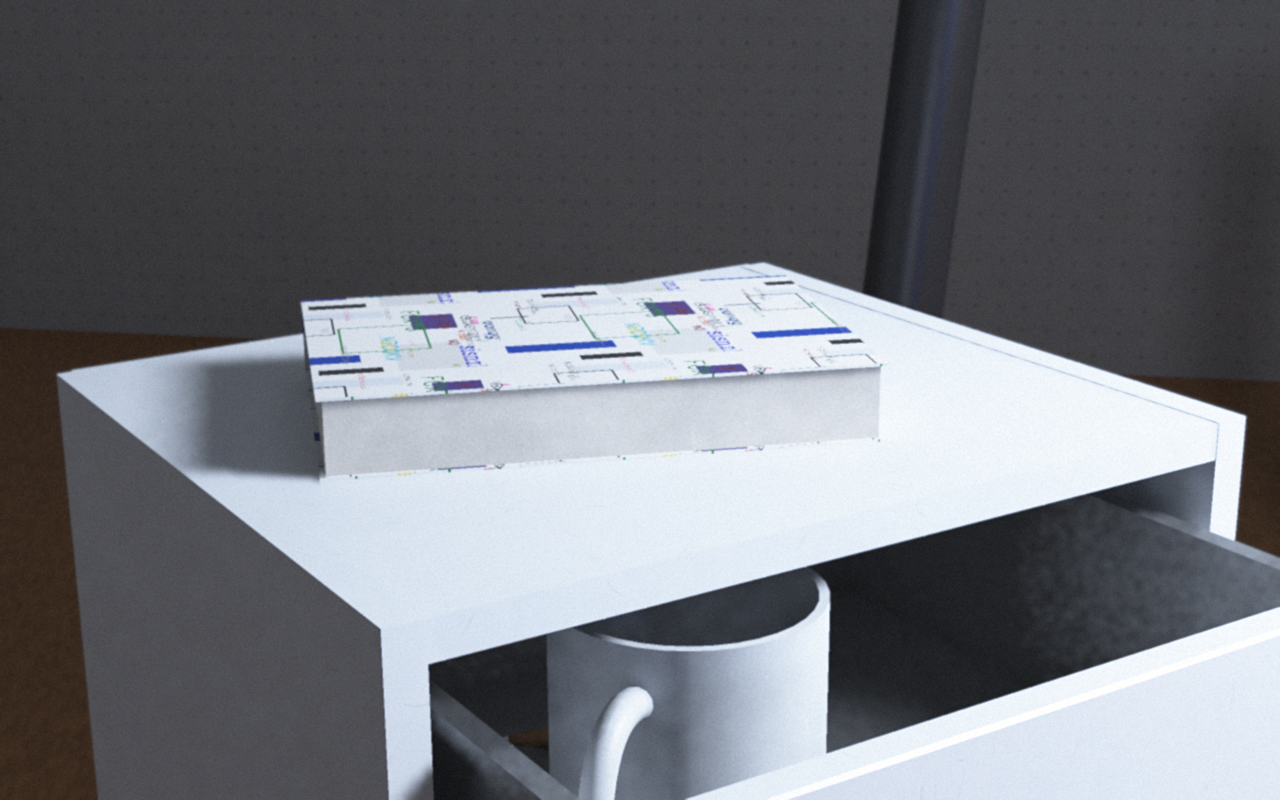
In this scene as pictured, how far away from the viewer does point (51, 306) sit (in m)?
4.943

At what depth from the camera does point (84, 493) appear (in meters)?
0.713

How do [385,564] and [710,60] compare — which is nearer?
[385,564]

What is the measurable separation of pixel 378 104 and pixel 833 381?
4.125m

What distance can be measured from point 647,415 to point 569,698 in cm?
9.9

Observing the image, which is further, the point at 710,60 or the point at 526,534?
the point at 710,60

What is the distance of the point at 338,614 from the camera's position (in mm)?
519

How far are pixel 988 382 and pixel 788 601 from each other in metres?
0.137

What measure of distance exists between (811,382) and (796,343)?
28 millimetres

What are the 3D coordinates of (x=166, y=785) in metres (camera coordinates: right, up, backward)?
(-0.166, -0.135, -0.685)

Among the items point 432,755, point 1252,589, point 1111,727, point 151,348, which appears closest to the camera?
point 1111,727

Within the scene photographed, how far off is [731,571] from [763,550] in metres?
0.012

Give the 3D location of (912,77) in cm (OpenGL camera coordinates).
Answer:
(17.7, 21.0, -127.1)

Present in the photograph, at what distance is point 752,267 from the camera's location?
875 millimetres

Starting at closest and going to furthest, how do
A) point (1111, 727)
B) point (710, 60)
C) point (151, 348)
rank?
point (1111, 727) < point (710, 60) < point (151, 348)

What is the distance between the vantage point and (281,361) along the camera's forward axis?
0.735 m

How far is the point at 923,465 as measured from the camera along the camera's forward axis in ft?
2.021

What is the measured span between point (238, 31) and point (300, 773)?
14.060 ft

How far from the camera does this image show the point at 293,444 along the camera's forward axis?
640 millimetres

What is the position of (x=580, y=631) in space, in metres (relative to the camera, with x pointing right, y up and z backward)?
(-0.017, -0.067, -0.561)

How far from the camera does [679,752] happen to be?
0.557 meters

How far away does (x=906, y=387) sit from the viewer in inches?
27.46

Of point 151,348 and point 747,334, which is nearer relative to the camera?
point 747,334
